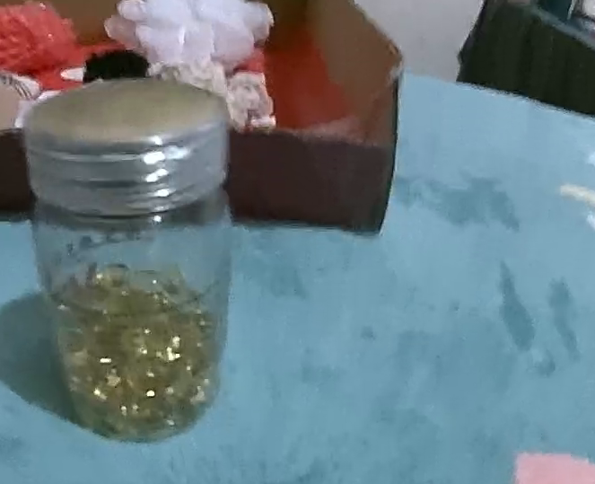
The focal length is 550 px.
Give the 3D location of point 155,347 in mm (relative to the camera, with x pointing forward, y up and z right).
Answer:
(114, -22, -31)

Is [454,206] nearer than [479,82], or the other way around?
[454,206]

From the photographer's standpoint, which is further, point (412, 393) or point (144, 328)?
point (412, 393)

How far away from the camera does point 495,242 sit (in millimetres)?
234

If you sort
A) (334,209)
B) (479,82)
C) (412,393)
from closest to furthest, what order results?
(412,393) < (334,209) < (479,82)

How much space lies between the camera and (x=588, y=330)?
196mm

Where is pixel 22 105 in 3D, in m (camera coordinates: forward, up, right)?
(0.254, 0.077, -0.135)

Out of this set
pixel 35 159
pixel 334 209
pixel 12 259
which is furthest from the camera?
pixel 334 209

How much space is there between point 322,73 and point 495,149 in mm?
116

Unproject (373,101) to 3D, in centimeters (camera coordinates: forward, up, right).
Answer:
(18.2, 4.8, 2.7)

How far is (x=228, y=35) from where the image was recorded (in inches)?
12.96

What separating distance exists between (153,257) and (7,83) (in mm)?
244

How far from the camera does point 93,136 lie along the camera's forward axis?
8.9cm

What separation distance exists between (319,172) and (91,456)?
123 mm

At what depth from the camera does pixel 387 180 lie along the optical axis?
8.01 inches

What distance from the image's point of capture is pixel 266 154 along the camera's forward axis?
0.189m

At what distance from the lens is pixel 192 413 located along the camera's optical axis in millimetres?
131

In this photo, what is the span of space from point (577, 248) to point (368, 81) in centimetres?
12.8

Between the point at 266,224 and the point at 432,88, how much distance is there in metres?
0.265

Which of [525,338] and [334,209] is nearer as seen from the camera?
[525,338]

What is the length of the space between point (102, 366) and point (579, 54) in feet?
3.036

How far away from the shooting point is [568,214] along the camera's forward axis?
0.913 feet

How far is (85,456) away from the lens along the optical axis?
0.119 metres
